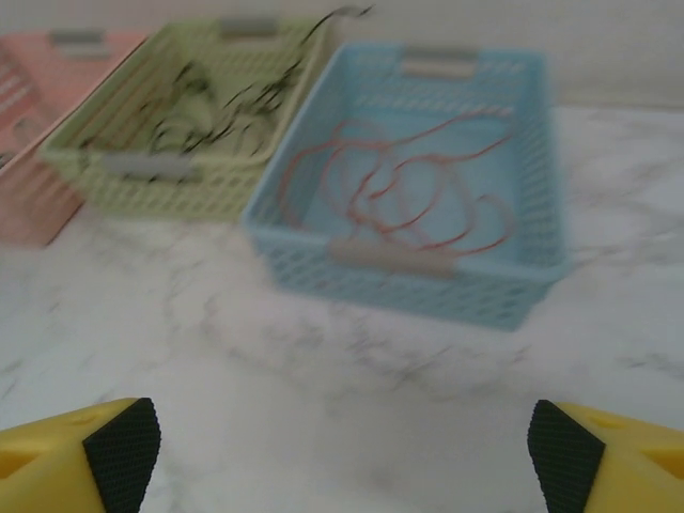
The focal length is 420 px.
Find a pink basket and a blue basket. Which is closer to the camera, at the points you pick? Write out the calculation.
Pink basket: pixel (50, 70), depth ~ 55.2 cm
Blue basket: pixel (369, 82), depth ~ 46.3 cm
Depths: 46.3 < 55.2
Closer: blue basket
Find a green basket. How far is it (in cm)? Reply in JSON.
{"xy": [205, 184], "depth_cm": 35.6}
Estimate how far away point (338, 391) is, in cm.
28.8
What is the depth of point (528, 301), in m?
0.27
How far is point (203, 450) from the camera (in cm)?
26.8
